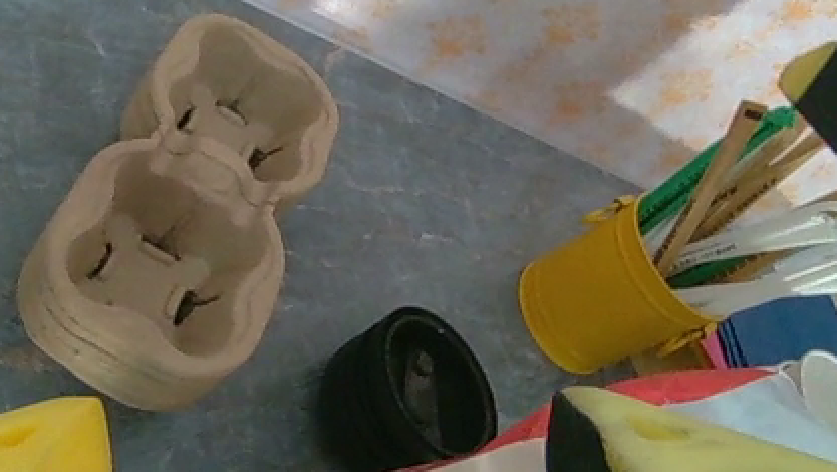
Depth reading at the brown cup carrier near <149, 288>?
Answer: 389 mm
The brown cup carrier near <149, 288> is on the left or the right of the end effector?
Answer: left
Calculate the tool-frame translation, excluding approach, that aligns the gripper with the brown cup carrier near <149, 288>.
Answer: 87 mm left, 163 mm down
